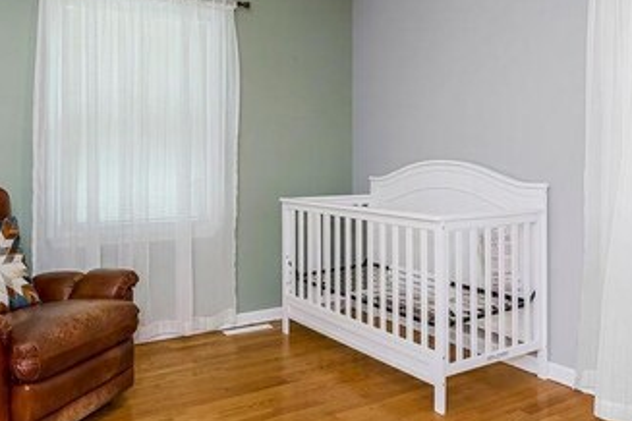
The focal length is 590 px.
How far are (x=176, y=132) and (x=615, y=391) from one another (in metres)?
2.67

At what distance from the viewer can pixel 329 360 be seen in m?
3.46

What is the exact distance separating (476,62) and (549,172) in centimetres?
80

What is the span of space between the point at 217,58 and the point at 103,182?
1075 millimetres

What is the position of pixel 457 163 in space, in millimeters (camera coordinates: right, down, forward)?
(833, -296, 3552)

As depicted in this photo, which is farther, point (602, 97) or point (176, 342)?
point (176, 342)

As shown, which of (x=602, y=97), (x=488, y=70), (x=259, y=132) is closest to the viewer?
(x=602, y=97)

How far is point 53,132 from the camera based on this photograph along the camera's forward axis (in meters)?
3.25

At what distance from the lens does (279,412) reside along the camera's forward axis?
2.79 metres

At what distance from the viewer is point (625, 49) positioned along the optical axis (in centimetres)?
264

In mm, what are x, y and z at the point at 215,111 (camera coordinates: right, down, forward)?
(-660, -658, 3783)

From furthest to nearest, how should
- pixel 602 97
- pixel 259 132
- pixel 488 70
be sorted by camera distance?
pixel 259 132 > pixel 488 70 > pixel 602 97

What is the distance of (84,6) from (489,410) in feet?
9.91

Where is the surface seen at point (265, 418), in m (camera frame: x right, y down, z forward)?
(-0.23, 0.90, 2.73)

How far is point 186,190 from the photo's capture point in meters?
3.71

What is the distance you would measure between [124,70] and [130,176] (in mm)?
641

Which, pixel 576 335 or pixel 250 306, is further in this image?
pixel 250 306

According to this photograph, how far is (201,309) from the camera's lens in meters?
3.88

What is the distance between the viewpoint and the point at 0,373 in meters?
2.20

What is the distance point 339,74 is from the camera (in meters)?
4.44

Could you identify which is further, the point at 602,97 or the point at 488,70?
the point at 488,70

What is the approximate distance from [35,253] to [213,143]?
1.23 metres

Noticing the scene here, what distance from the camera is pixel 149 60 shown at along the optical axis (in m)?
3.51
